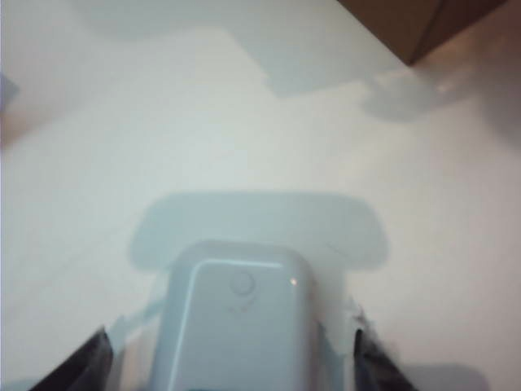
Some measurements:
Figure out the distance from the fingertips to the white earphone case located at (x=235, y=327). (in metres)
Approximately 0.004 m.
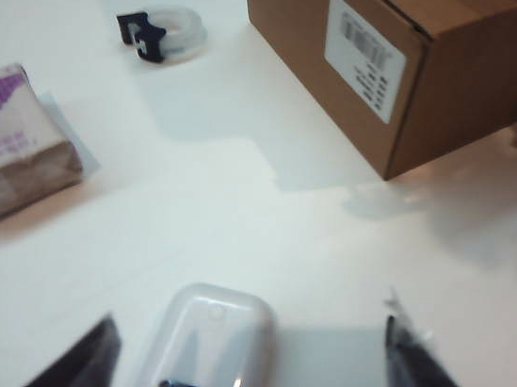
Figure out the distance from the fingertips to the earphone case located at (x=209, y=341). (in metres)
Approximately 0.071 m.
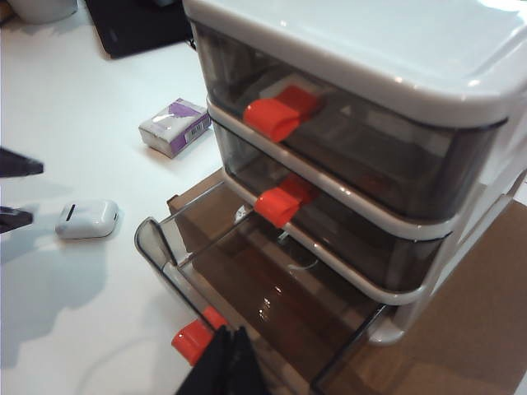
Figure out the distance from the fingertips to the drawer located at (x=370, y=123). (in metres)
Approximately 0.075 m.
